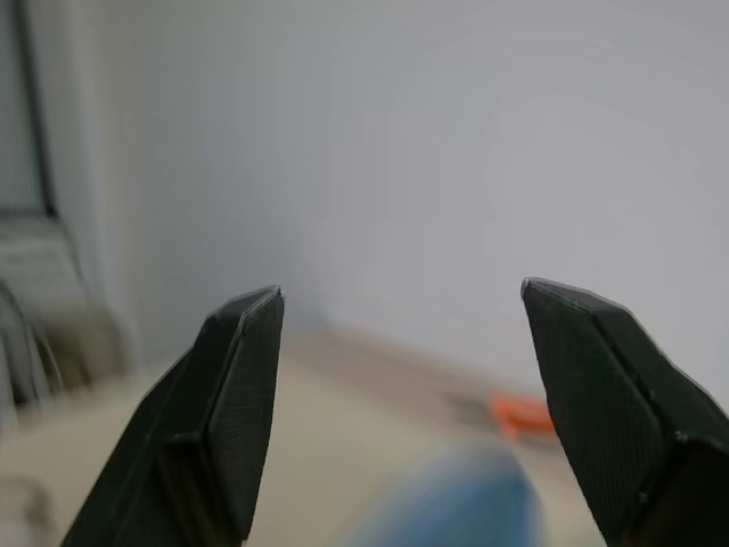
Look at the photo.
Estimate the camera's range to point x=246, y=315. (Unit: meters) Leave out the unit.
0.077

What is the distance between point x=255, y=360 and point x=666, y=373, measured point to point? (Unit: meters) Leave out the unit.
0.064

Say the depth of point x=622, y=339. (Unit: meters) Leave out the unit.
0.069

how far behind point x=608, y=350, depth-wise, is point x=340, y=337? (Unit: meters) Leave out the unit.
0.776

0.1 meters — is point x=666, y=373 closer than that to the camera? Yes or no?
yes

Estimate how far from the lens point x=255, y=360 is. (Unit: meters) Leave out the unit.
0.078

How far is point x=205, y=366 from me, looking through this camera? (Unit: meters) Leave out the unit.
0.066

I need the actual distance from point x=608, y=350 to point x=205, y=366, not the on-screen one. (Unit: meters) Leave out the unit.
0.061

